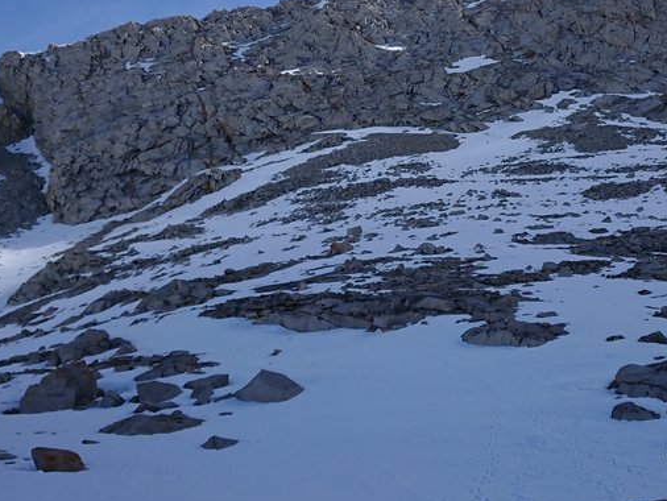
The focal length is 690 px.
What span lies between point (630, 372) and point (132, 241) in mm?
32208

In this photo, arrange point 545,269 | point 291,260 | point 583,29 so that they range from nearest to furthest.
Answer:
point 545,269, point 291,260, point 583,29

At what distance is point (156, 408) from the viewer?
587 inches

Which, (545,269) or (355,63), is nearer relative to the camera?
(545,269)

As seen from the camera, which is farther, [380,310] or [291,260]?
[291,260]

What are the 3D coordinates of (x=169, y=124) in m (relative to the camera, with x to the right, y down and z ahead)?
(-13.54, -10.72, 60.59)

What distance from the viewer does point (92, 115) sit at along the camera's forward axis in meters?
66.2

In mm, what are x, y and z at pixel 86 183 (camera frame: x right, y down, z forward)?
(-18488, -5255, 56318)

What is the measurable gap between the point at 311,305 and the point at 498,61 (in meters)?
48.1

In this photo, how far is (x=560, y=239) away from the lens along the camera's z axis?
2516 centimetres

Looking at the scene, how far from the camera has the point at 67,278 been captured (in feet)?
115

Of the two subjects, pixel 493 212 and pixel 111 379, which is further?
pixel 493 212

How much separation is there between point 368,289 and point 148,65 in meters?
56.2

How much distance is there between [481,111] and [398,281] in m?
37.9

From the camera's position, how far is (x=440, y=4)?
70.4 metres

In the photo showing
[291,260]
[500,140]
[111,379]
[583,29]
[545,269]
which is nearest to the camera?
[111,379]

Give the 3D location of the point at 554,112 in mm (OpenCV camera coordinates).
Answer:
(17601, -10972, 52935)

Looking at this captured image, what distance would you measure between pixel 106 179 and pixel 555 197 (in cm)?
3676

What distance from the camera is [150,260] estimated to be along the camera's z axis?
3399cm

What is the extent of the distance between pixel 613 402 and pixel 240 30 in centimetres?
6870

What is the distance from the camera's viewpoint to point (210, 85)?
212 feet

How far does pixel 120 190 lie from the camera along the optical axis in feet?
180

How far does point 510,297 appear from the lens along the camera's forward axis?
18366 millimetres
